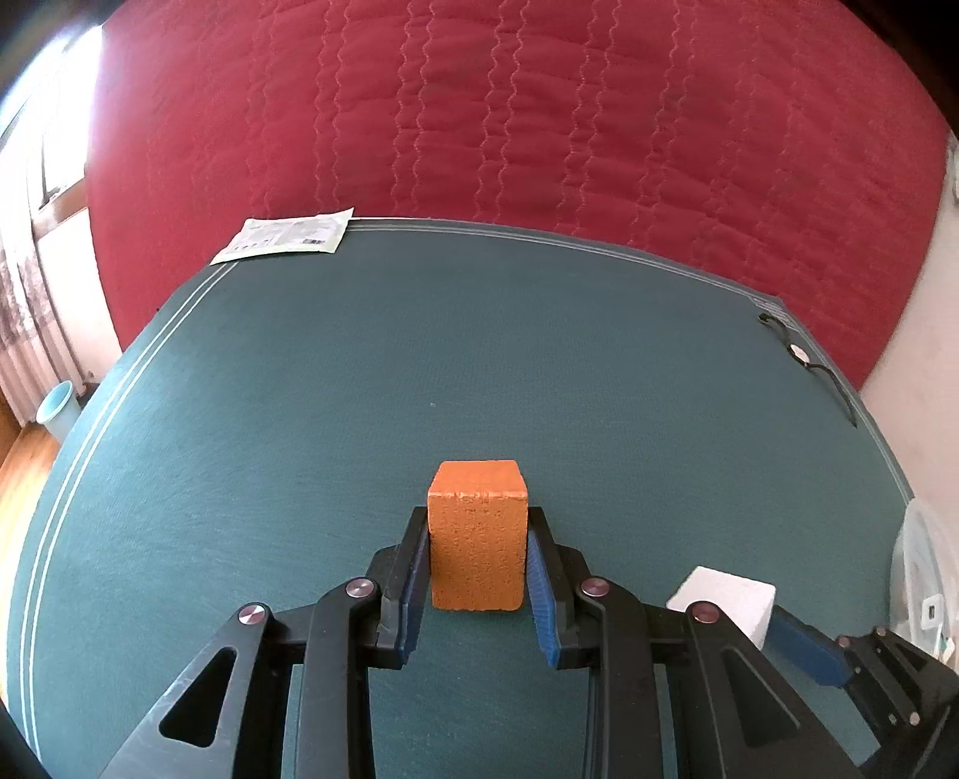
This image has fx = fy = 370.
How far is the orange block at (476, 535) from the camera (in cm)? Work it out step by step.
True size ≈ 2.8 cm
Endpoints: (430, 535), (526, 535)
Apparent size = 526 - 430 = 96 px
Depth = focal length × true size / apparent size = 370 × 2.8 / 96 = 10.8 cm
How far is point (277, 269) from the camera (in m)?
0.270
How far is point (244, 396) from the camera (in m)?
0.173
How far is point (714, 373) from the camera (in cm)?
24.4
